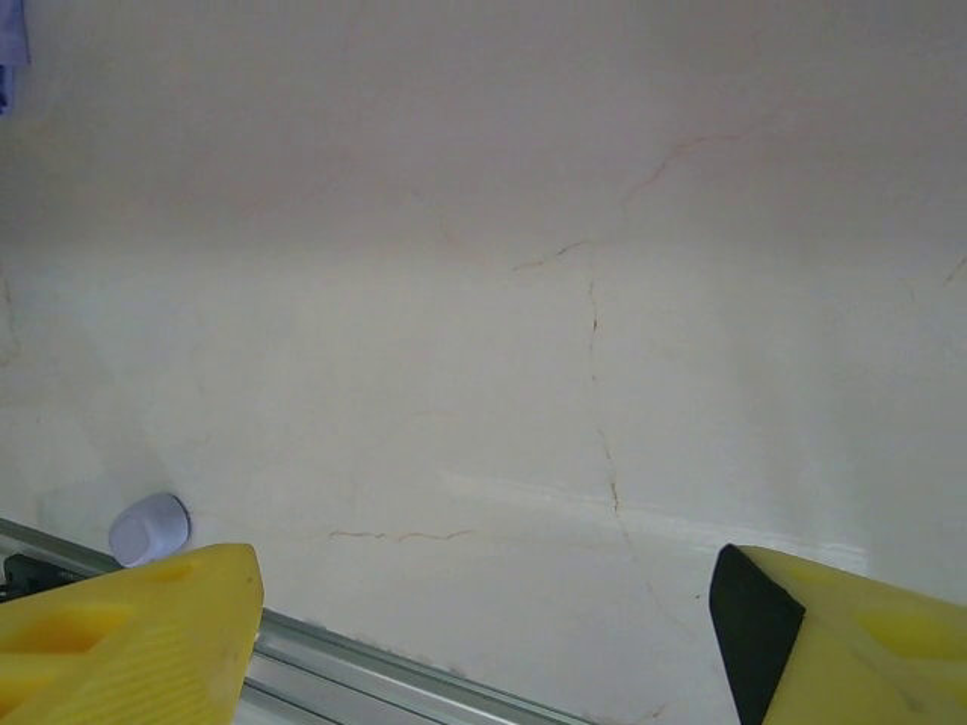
> Is the small round lavender blob seen at (148, 526) beyond where the jaws end up after a 45 cm advance along their pointing direction? Yes or no?
no
> so is the small round lavender blob seen at (148, 526) left of the tool tip or what
Yes or no?
yes
